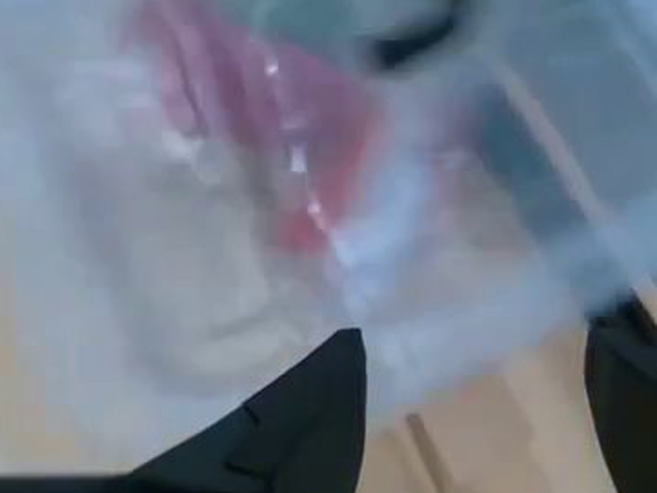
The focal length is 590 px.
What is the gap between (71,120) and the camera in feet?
1.067

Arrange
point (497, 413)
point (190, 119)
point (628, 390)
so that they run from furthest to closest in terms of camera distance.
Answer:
point (190, 119) → point (497, 413) → point (628, 390)

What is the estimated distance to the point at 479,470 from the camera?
0.264 metres

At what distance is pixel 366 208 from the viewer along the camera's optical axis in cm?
30.4

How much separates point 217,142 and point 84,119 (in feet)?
0.224

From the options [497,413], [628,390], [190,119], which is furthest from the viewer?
[190,119]

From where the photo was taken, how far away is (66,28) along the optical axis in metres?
0.344

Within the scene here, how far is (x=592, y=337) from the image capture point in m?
0.099

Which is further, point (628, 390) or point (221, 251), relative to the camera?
point (221, 251)

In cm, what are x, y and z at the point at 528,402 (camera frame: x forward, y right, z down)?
(27.2, 9.7, 7.5)

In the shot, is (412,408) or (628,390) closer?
(628,390)

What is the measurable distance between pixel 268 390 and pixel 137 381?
0.219 meters

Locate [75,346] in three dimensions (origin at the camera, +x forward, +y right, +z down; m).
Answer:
(0.287, -0.113, 0.046)

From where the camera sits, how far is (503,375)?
276 mm

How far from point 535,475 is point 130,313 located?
205mm

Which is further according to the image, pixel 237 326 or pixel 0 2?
pixel 0 2

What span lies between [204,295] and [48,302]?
70 millimetres

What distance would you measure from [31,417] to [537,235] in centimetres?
25.2

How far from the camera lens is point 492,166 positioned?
0.311m

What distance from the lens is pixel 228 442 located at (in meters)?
0.066

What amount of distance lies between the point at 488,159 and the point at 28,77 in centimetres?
24.4

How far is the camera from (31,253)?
0.302m

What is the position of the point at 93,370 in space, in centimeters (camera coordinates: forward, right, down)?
(28.3, -10.4, 5.6)
